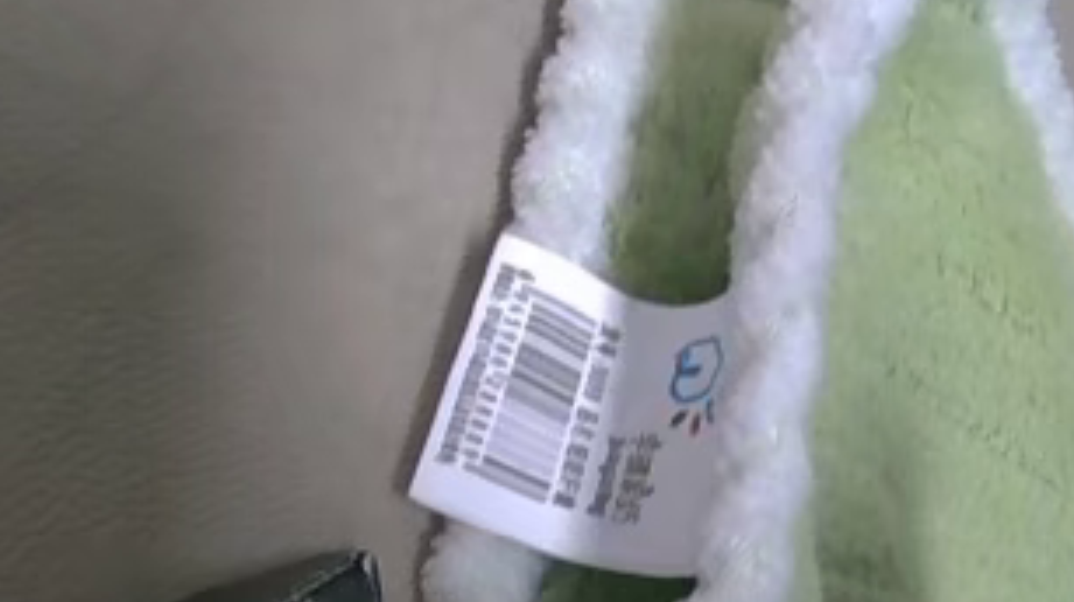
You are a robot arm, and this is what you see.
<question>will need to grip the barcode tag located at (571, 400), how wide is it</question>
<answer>Looks like 2.2 cm.</answer>
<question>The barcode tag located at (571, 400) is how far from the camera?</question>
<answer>11.3 cm.</answer>
